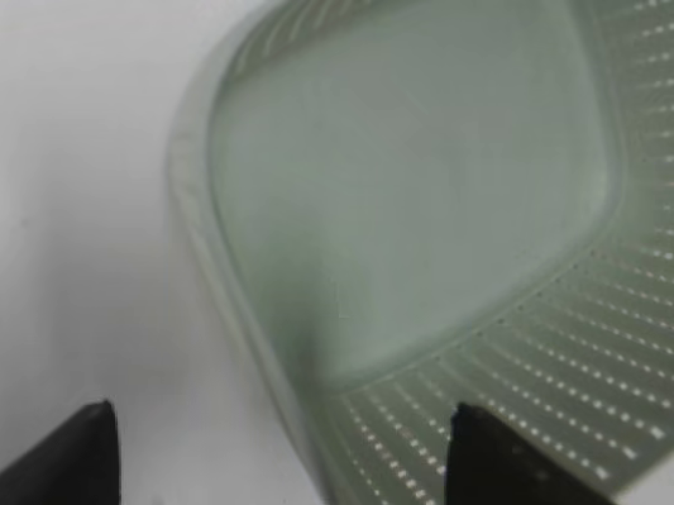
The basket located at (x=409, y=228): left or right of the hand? right
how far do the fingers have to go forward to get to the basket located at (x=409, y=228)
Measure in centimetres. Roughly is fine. 13
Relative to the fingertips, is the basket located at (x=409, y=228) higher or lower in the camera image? higher
